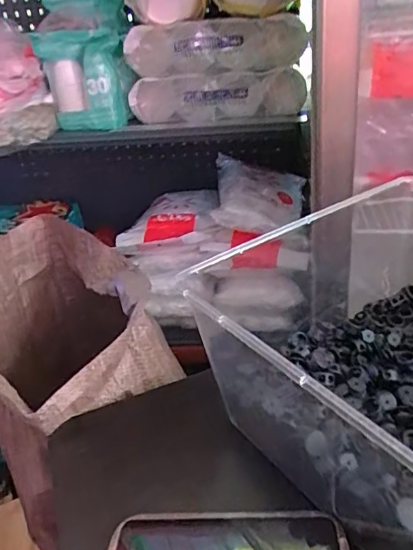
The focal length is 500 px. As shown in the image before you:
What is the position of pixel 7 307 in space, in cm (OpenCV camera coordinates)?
(-30.0, 4.9, 75.0)

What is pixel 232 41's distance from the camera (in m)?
0.756

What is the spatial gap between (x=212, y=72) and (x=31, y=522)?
2.293ft

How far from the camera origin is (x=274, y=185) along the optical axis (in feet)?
3.175

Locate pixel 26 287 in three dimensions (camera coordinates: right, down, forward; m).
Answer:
(-0.292, 0.021, 0.805)

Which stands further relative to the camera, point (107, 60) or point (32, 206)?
point (32, 206)

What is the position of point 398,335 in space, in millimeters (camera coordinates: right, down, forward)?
(187, 59, 484)

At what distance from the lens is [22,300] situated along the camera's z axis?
795mm

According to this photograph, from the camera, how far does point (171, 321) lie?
993mm

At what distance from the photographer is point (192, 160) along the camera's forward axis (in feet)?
3.695

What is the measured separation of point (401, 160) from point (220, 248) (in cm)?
35.5

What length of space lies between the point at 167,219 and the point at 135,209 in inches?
15.59

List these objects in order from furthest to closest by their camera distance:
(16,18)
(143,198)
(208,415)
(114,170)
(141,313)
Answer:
(143,198)
(114,170)
(16,18)
(141,313)
(208,415)

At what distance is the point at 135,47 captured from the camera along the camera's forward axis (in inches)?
31.61

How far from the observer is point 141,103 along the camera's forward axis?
82.3 centimetres

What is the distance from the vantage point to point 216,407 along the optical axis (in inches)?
18.62

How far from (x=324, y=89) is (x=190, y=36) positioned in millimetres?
287

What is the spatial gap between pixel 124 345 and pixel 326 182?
1.017 ft

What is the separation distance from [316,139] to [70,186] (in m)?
0.765

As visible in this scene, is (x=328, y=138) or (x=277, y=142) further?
(x=277, y=142)

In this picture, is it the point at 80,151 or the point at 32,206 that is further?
the point at 32,206

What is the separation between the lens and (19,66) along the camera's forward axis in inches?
34.89

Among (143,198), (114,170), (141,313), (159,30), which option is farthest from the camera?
(143,198)
